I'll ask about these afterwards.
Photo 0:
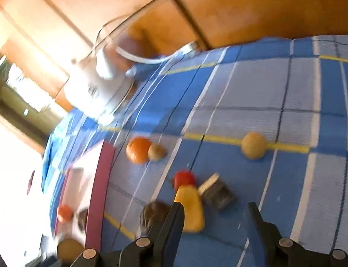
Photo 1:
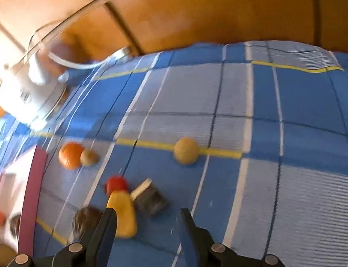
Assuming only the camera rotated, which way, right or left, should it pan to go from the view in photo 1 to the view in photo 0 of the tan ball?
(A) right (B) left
(B)
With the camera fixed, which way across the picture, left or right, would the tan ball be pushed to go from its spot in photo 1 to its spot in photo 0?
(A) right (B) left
(A)
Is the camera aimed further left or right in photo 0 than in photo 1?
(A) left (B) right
(A)
